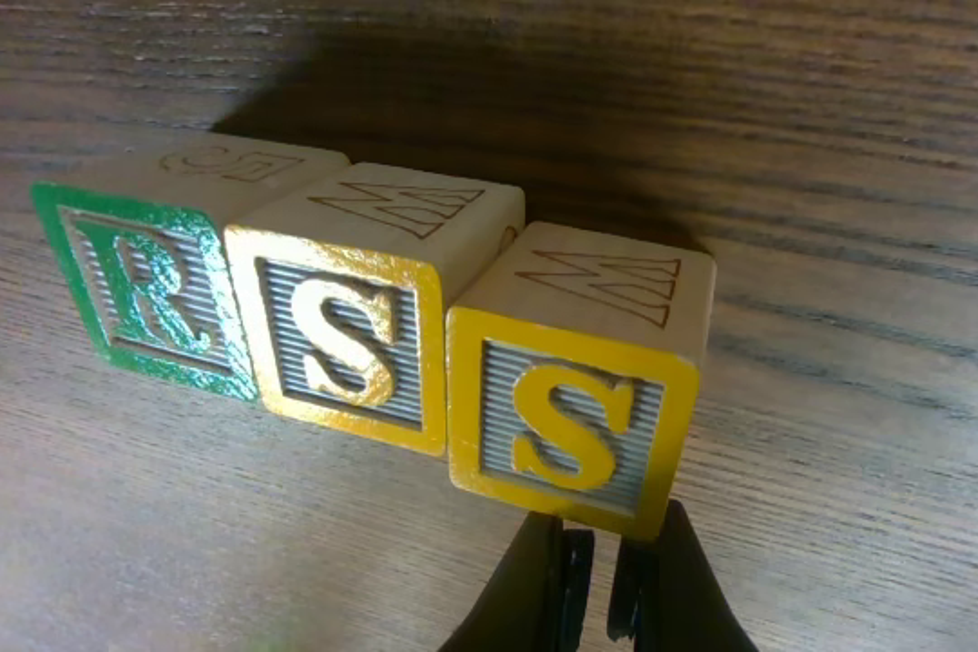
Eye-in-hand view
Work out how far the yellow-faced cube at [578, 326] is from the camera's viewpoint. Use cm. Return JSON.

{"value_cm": 7}

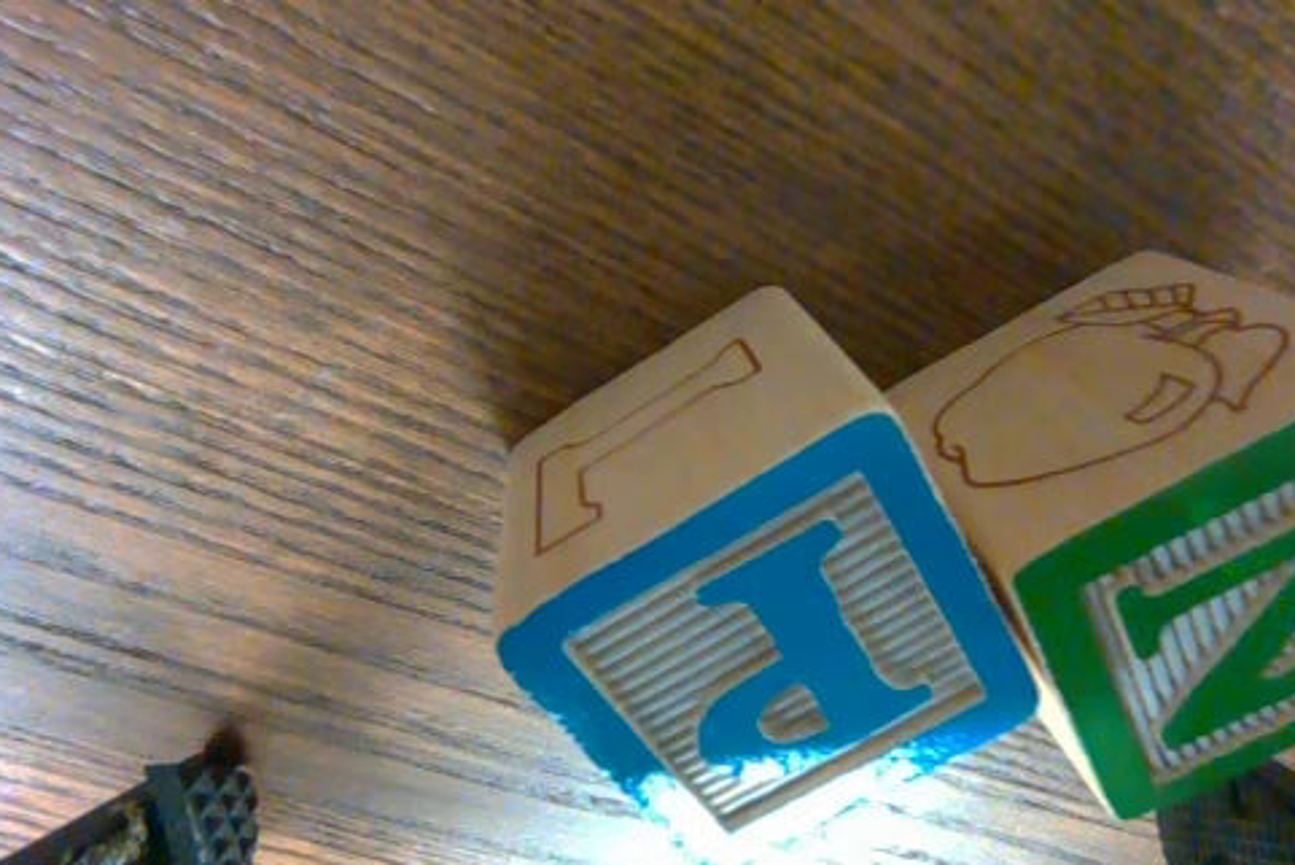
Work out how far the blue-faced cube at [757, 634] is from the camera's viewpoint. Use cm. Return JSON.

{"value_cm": 6}

